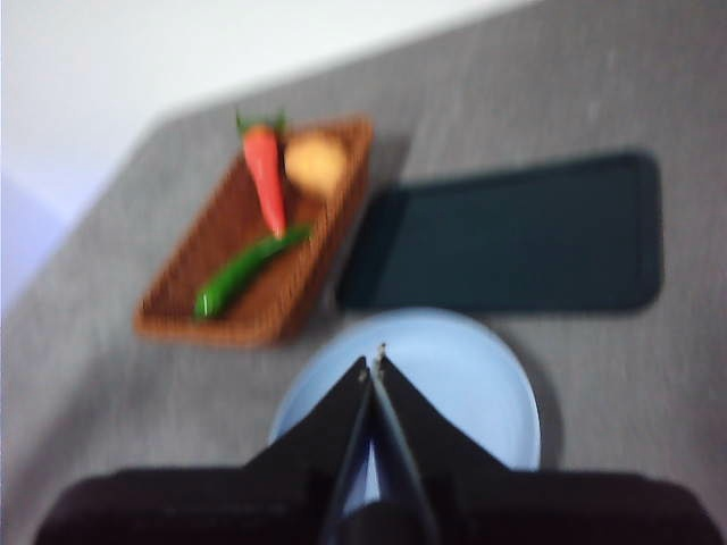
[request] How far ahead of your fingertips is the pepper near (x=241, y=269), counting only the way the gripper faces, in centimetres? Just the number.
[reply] 37.8
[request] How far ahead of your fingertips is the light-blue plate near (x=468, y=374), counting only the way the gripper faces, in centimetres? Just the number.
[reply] 21.8
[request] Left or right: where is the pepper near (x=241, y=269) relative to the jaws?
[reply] left
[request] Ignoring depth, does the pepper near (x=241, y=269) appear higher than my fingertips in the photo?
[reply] yes
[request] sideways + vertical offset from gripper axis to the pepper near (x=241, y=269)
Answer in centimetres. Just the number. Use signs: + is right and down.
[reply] [-13.2, +11.4]
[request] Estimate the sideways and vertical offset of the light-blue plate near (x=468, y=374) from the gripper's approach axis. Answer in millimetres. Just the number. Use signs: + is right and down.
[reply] [+70, +134]
